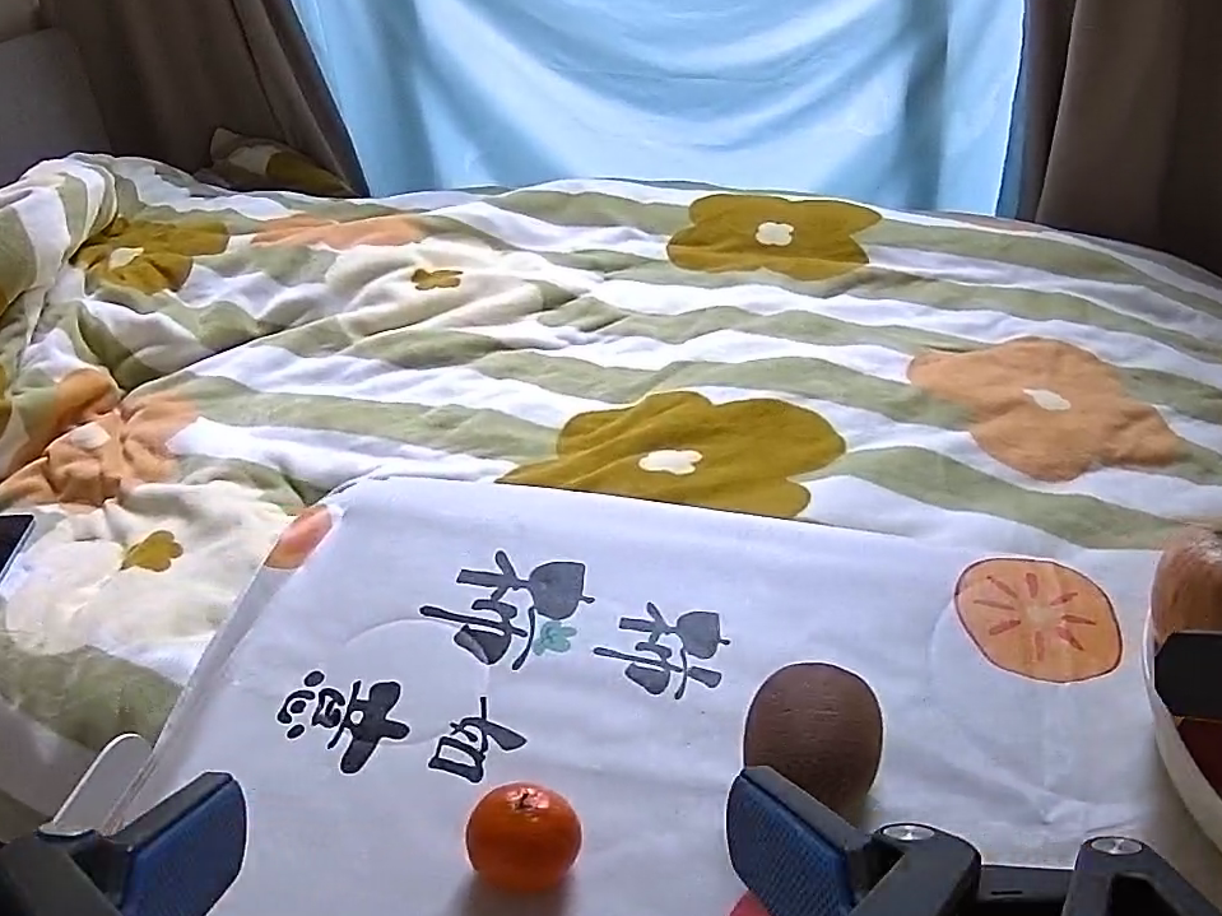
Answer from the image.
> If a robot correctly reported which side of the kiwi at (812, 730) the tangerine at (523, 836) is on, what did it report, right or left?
left
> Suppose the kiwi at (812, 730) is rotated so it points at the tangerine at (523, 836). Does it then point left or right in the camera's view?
left
